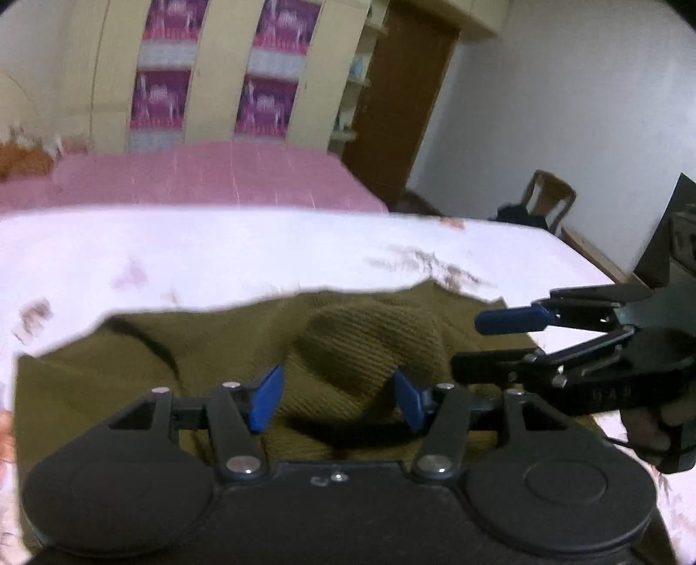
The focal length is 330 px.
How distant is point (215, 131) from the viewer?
1810 millimetres

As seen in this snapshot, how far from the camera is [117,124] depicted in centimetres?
145.5

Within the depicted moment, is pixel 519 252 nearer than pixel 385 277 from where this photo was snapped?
No

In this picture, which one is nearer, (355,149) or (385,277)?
(385,277)

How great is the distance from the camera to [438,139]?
103.18 inches

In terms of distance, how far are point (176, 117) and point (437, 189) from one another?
7.287 feet

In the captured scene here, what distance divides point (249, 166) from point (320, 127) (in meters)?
0.962

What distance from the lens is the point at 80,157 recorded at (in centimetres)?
115.5

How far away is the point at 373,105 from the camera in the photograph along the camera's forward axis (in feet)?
7.753

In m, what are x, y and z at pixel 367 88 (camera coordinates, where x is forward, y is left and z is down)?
(2.239, -0.209, -1.671)

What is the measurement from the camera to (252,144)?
1680mm

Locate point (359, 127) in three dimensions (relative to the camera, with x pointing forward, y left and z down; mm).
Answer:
(2457, -146, -1403)

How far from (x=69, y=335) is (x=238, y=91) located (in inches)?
80.86

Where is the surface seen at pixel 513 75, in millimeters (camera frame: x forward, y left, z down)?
(1801, -1311, -1682)

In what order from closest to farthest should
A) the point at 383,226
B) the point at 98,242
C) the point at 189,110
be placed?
the point at 98,242
the point at 383,226
the point at 189,110

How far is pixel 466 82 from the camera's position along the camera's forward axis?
219.5 cm

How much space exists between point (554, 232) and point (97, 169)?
103.62 inches

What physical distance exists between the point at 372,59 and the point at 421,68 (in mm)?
481

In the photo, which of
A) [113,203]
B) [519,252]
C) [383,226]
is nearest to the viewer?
[383,226]

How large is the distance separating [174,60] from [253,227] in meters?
1.880

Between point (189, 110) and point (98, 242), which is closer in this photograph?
point (98, 242)

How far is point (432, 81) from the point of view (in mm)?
2338

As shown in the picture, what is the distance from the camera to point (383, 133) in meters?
2.560
